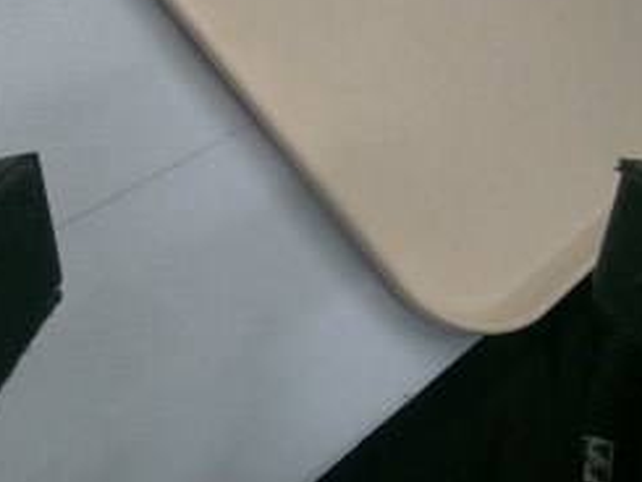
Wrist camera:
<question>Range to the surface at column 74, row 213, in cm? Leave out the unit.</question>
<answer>17.6</answer>
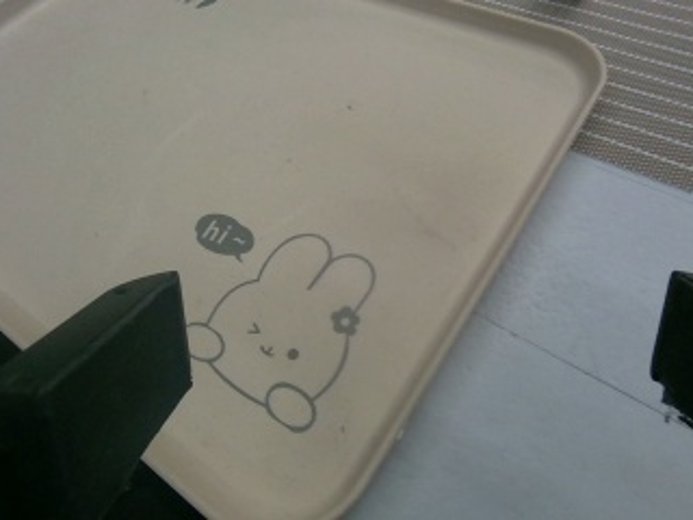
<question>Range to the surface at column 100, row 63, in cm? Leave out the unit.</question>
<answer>30.0</answer>
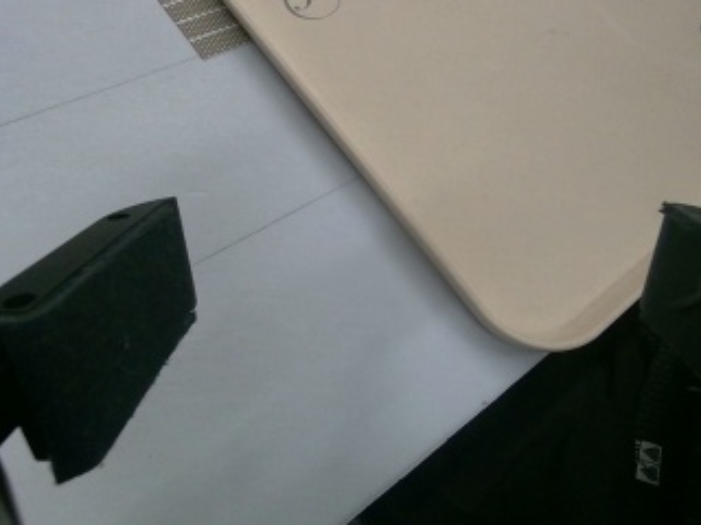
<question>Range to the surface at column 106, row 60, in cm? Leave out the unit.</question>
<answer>21.7</answer>
